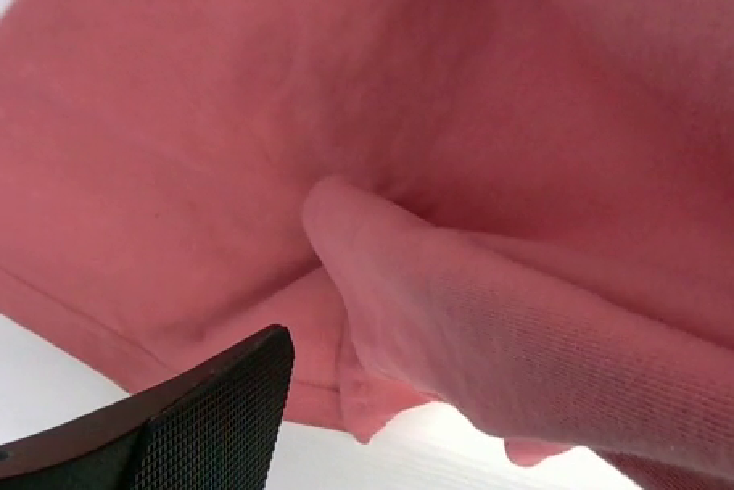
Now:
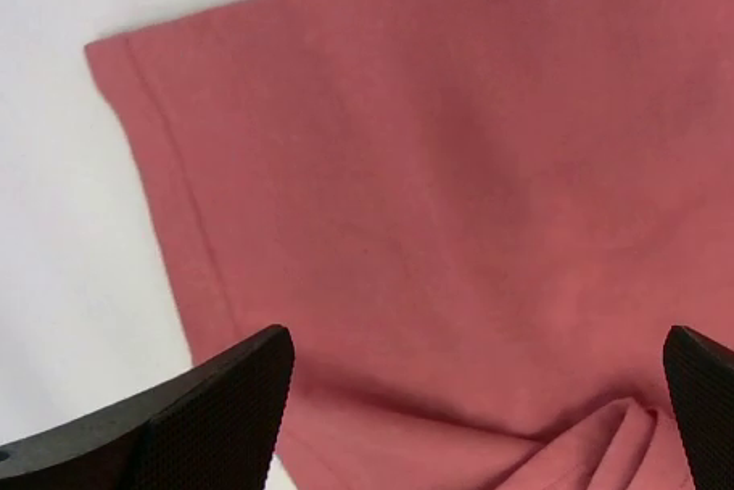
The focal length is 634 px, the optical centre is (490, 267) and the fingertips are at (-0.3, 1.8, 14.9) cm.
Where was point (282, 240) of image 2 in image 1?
[104, 256]
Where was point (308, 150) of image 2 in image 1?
[66, 185]
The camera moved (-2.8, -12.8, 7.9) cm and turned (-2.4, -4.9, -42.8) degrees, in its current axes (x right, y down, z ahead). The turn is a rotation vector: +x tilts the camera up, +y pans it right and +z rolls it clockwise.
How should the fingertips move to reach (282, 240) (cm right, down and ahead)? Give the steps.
In image 1: (104, 256)
Lens distortion: small
Corrected for the turn = (104, 256) rotated by (2.4, 4.9, 42.8) degrees = (281, 0)
Disparity in y = 0 − 240 = -240 px
Pixels from centre = 0 − 267 = -267 px
Depth = (focal length × move down − pixels from centre × move ahead) / disparity = (634 × (-12.8) − (-267) × 7.9) / (-240) = (-8115.2 − (-2109.3)) / (-240) = -6005.9 / (-240) = 25.0 cm
Right of the camera = (x − centre x) × depth / focal length = (282 − 490) × 25.0 / 634 = -8.2 cm
Down from the camera = (y − centre y) × depth / focal length = (240 − 267) × 25.0 / 634 = -1.1 cm
Offset = (right, down, depth) − fingertips = (-8.2, -1.1, 25.0) − (-0.3, 1.8, 14.9) = (-7.9, -2.9, 10.1) cm
If I closed now, would that point be between the fingertips? no
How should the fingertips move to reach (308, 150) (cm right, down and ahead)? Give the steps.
In image 1: (66, 185)
Lens distortion: small
Corrected for the turn = (66, 185) rotated by (2.4, 4.9, 42.8) degrees = (300, -76)
Disparity in y = -76 − 150 = -226 px
Pixels from centre = -76 − 267 = -343 px
Depth = (focal length × move down − pixels from centre × move ahead) / disparity = (634 × (-12.8) − (-343) × 7.9) / (-226) = (-8115.2 − (-2709.7)) / (-226) = -5405.5 / (-226) = 23.9 cm
Right of the camera = (x − centre x) × depth / focal length = (308 − 490) × 23.9 / 634 = -6.9 cm
Down from the camera = (y − centre y) × depth / focal length = (150 − 267) × 23.9 / 634 = -4.4 cm
Offset = (right, down, depth) − fingertips = (-6.9, -4.4, 23.9) − (-0.3, 1.8, 14.9) = (-6.6, -6.2, 9.0) cm
If I closed now, would that point be between the fingertips? no
